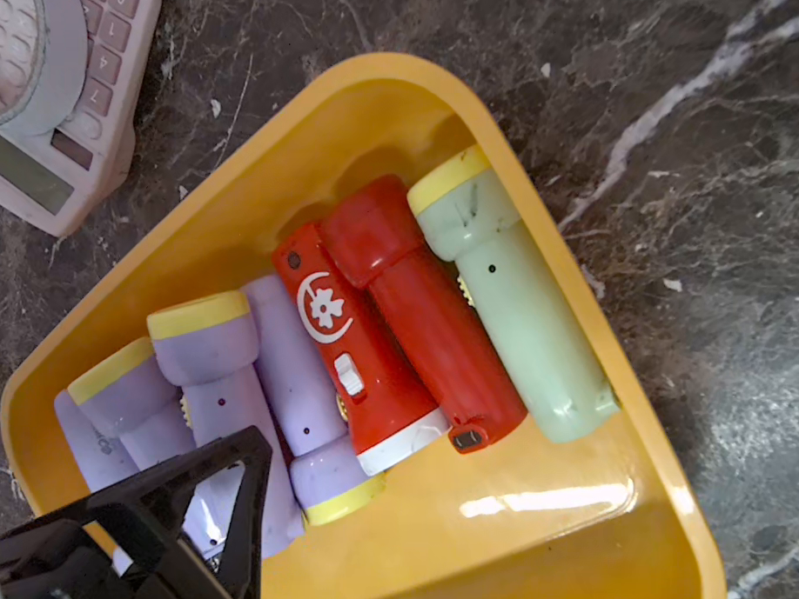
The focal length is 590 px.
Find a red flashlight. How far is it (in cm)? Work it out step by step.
Position in the image: (371, 233)
Edges: (352, 194), (490, 443)
Size in pixels = √((490 − 352)² + (443 − 194)²) = 285 px
Physical size ≈ 12.2 cm
Distance = focal length × physical size ÷ size in pixels = 590 × 12.2 ÷ 285 = 25.3 cm
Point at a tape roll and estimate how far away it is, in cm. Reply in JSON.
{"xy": [5, 23], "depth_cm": 31.9}
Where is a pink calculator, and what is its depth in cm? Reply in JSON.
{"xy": [57, 171], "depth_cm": 35.0}
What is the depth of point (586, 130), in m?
0.265
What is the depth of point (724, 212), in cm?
24.9
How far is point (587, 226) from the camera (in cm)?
26.5
